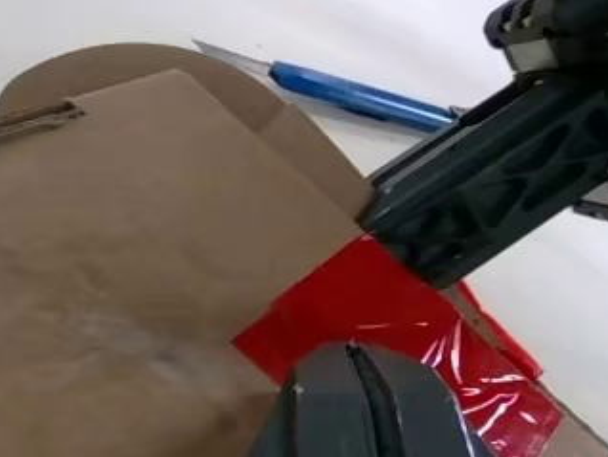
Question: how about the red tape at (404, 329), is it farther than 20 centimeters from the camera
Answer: no

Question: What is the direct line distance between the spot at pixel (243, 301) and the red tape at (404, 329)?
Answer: 3 centimeters

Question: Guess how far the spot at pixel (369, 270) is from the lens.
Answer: 13 centimeters

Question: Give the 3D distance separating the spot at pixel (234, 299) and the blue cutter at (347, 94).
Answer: 16 centimeters

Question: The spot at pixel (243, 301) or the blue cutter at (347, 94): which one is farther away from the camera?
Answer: the blue cutter at (347, 94)

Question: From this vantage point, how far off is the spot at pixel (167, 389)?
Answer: 10 centimeters

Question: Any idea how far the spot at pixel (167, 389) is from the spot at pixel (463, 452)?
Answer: 5 centimeters

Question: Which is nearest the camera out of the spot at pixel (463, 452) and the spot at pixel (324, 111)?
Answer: the spot at pixel (463, 452)

